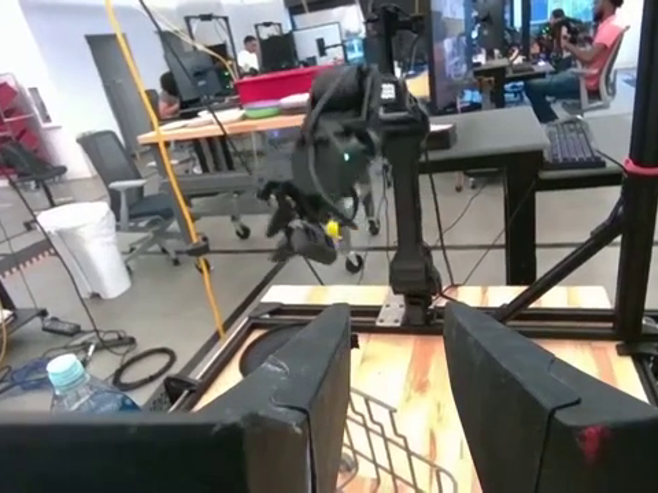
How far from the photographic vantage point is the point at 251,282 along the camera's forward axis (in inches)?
117.36

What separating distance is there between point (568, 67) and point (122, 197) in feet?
13.292

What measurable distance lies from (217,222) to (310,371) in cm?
417.5

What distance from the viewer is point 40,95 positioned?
5.525 metres

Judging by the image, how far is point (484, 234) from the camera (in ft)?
9.781

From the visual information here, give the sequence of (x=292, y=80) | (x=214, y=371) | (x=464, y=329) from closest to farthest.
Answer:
(x=464, y=329), (x=214, y=371), (x=292, y=80)

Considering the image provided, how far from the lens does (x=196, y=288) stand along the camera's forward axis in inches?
119.54

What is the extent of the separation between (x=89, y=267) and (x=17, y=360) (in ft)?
2.205

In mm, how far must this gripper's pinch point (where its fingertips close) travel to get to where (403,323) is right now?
787

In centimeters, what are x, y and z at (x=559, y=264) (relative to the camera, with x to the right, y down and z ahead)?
(39.7, 3.2, 73.6)

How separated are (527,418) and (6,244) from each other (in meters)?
4.709

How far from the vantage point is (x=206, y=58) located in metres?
4.671

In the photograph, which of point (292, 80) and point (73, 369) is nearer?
point (73, 369)

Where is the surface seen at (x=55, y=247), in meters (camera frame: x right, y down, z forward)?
(-1.781, 0.005, 3.005)

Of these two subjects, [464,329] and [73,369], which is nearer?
[464,329]

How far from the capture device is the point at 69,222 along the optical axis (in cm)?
287.0

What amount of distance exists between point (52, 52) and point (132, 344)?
14.946 ft

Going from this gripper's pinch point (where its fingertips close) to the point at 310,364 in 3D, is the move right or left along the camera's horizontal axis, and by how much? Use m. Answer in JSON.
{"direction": "left", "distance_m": 0.020}

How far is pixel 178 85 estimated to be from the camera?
4403mm

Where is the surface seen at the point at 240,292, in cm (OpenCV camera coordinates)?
(-56.1, 29.4, 288.5)

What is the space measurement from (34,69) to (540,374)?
6770 millimetres

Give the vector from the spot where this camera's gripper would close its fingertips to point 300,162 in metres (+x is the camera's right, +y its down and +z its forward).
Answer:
(-0.046, -0.108, 0.361)

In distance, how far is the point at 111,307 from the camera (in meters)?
2.988

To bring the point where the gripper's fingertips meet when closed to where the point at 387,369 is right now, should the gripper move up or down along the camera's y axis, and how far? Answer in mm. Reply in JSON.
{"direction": "down", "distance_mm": 200}

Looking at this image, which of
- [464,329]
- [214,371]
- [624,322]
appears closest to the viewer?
[464,329]

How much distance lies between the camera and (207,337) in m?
2.457

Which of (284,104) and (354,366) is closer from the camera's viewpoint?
(354,366)
